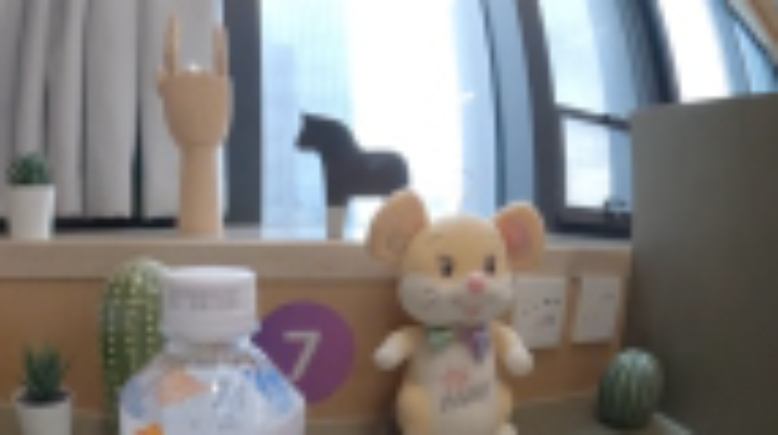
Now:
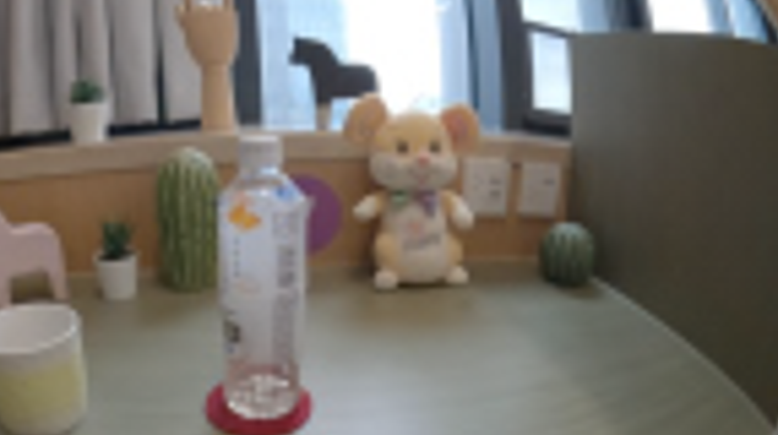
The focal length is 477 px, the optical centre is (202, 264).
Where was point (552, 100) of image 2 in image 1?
[585, 197]
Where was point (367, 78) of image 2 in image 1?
[397, 170]
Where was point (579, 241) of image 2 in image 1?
[647, 374]
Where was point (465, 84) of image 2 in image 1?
[492, 184]
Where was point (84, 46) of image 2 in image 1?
[52, 118]
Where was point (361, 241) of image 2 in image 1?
[381, 391]
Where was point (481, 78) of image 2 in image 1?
[509, 175]
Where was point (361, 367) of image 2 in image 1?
out of view
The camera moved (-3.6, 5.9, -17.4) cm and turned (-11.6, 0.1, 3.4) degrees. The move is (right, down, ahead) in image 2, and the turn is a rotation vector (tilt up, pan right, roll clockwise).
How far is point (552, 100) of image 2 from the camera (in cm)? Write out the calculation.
Same point in image 1: (585, 197)
Lens distortion: too large to triangulate
Depth by eye ≈ 109.2 cm
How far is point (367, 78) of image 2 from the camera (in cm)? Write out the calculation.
Same point in image 1: (397, 170)
Lens distortion: too large to triangulate
Depth by eye ≈ 66.3 cm
